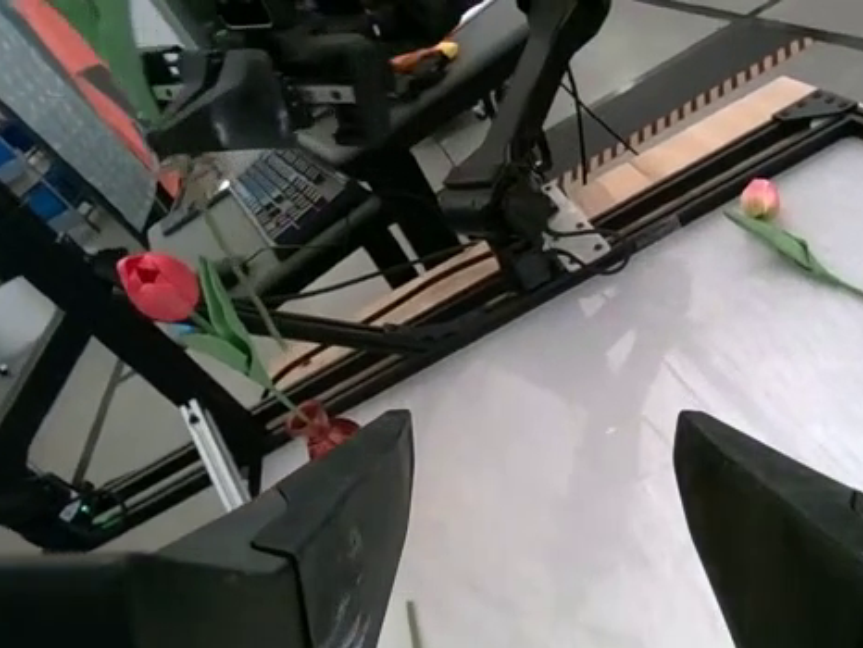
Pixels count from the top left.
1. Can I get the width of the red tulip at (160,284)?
about 0.037 metres
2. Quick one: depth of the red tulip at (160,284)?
about 0.313 metres
